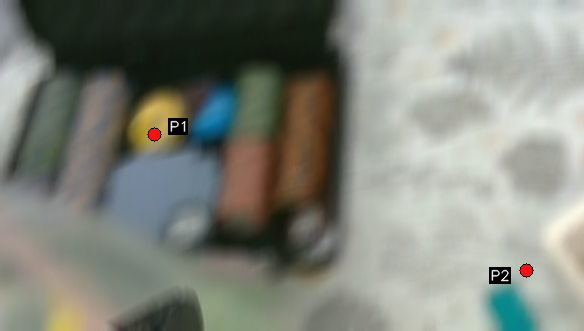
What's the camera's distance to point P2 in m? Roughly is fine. About 0.50 meters from the camera.
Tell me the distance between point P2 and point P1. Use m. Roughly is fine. The distance is about 0.34 meters.
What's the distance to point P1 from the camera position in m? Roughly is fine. 0.64 meters or so.
